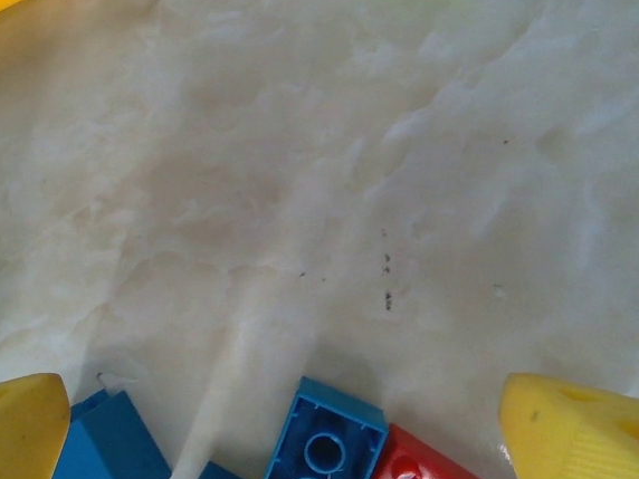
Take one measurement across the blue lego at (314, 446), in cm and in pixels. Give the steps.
Actual size ≈ 3.1 cm
Edges: (281, 434), (372, 469)
Apparent size = √((372 - 281)² + (469 - 434)²) = 97 px
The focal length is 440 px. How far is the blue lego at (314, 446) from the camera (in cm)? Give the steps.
Distance from the camera = focal length × actual size / apparent size = 440 × 3.1 / 97 = 14.1 cm
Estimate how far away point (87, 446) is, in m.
0.144
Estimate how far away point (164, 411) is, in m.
0.173
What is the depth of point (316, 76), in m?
0.173
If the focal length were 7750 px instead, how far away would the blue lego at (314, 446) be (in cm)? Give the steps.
Distance from the camera = focal length × actual size / apparent size = 7750 × 3.1 / 97 = 247.7 cm
